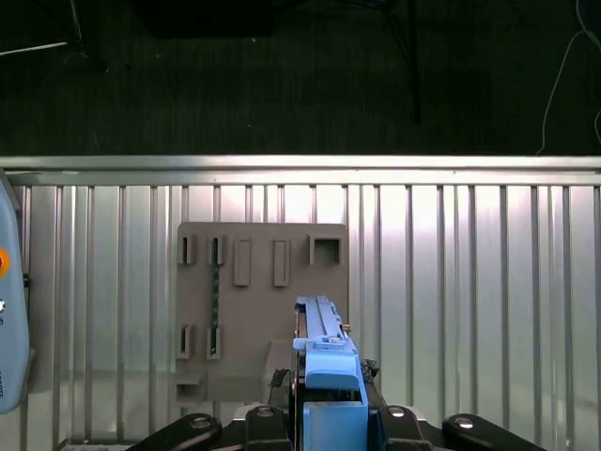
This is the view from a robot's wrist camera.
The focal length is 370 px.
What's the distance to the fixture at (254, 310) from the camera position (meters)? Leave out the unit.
0.45
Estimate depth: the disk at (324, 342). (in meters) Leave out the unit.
0.15
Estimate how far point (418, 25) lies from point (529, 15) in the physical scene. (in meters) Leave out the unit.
0.40
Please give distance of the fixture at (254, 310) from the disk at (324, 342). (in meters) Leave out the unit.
0.31
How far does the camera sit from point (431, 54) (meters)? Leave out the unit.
1.29
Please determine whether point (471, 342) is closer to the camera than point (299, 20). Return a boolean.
True
